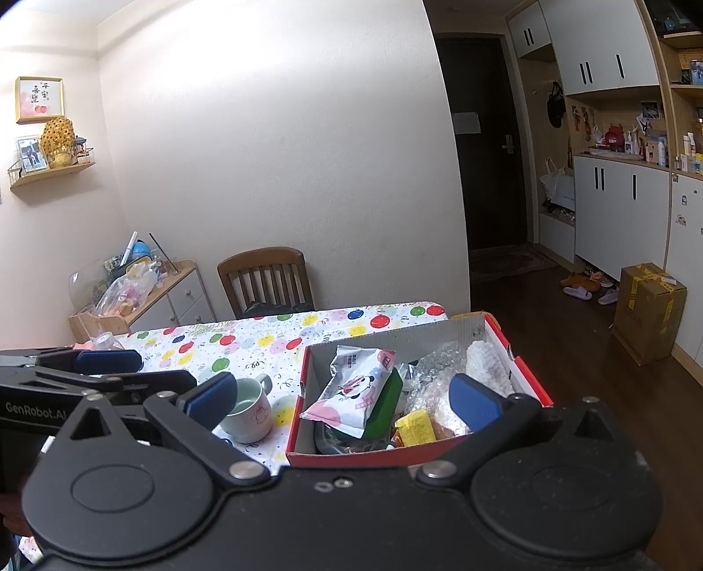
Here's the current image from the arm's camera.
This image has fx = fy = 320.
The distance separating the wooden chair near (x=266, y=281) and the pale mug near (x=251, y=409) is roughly 44.1 inches.
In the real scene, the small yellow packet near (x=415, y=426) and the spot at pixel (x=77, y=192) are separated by 62.0 inches, point to point.
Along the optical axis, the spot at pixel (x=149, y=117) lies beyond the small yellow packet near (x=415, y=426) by 32.8 inches.
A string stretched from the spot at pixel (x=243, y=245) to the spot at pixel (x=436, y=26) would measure 98.9 inches.
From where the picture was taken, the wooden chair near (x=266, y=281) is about 58.8 inches away.
